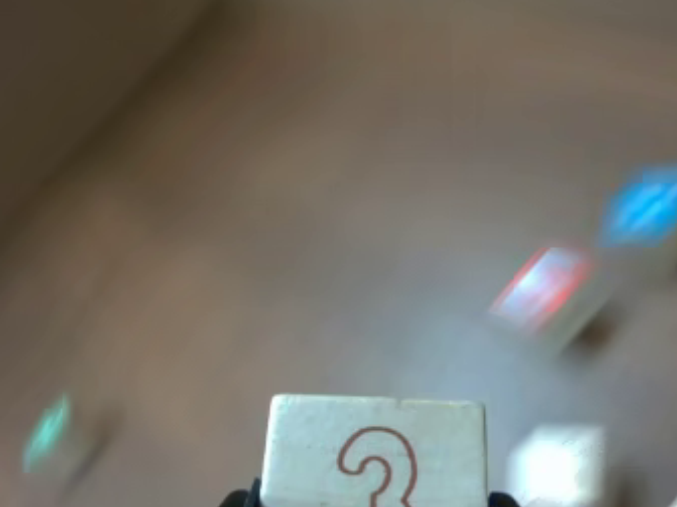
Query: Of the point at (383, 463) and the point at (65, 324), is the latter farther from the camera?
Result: Yes.
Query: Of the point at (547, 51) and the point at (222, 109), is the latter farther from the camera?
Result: Yes.
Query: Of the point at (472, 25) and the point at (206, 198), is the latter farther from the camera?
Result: Yes.
